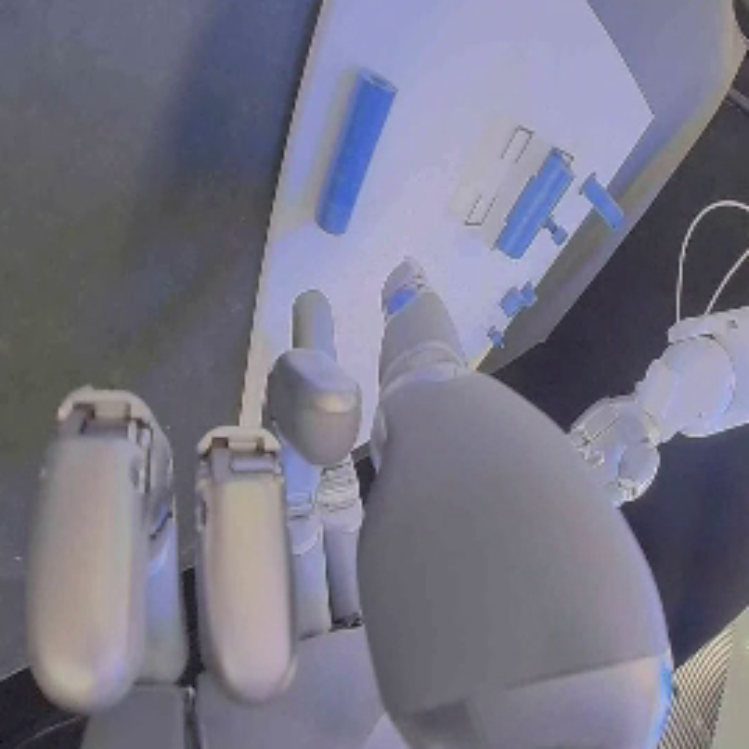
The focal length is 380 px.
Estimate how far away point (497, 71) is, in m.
0.14
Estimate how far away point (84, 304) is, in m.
0.10
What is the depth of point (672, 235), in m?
0.65
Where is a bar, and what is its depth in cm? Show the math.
Pixel: (357, 151)
Edge pixels: (323, 228), (378, 79)
Size in pixels = √((378 - 323)² + (228 - 79)²) = 159 px
True size ≈ 4.9 cm
Depth = focal length × true size / size in pixels = 380 × 4.9 / 159 = 11.7 cm
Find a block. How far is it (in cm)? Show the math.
Pixel: (535, 199)
Edge pixels: (504, 253), (565, 157)
Size in pixels = √((565 - 504)² + (253 - 157)²) = 114 px
True size ≈ 6.4 cm
Depth = focal length × true size / size in pixels = 380 × 6.4 / 114 = 21.3 cm
